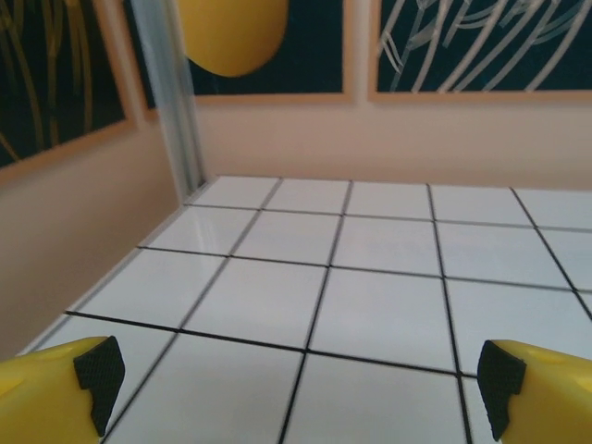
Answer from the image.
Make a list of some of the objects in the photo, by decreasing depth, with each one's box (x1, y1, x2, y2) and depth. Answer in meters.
- framed picture: [124, 0, 354, 107]; 0.483 m
- framed picture: [369, 0, 592, 102]; 0.433 m
- framed picture: [0, 0, 133, 183]; 0.354 m

